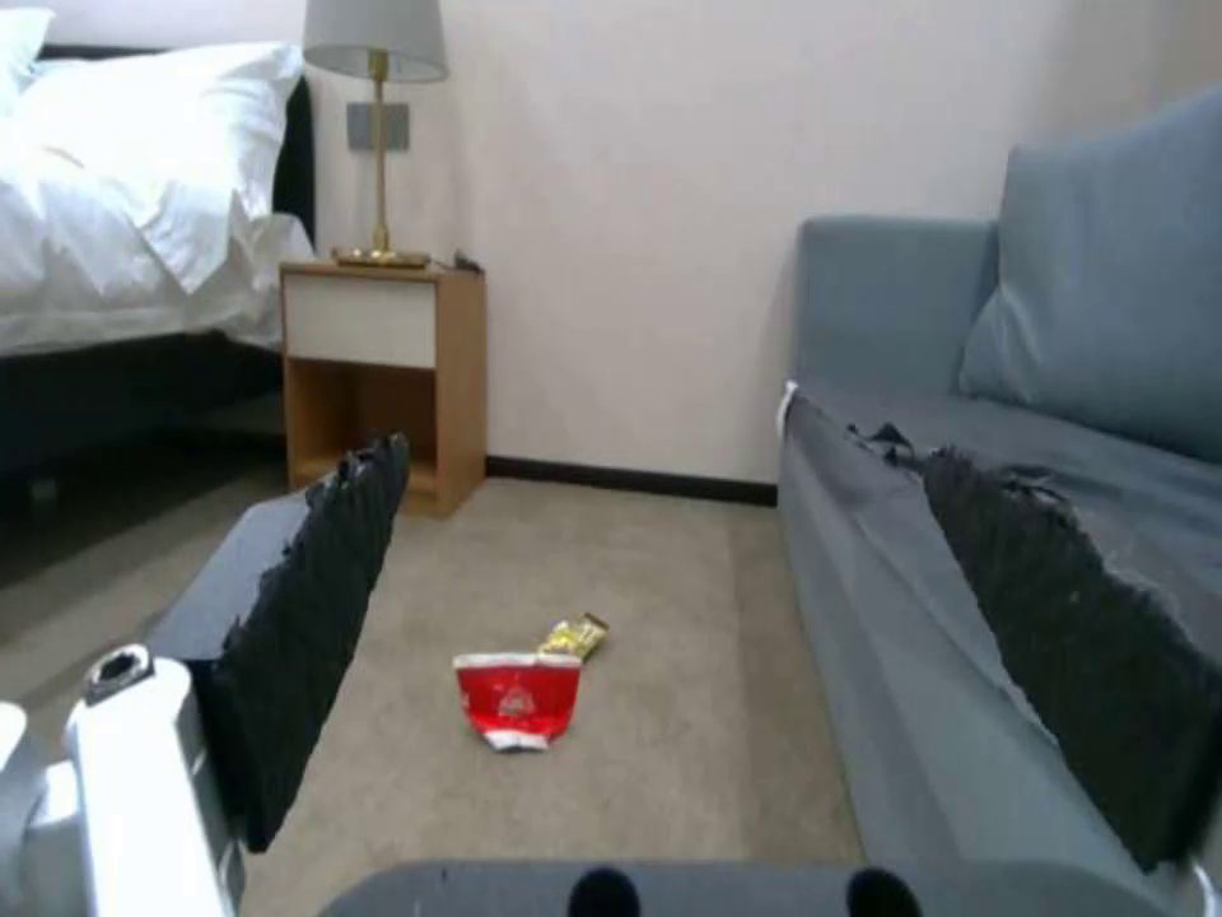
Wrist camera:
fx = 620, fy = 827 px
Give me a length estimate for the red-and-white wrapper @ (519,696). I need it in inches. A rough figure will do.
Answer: 6 inches
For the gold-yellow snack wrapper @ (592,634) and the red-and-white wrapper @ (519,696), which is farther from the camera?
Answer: the gold-yellow snack wrapper
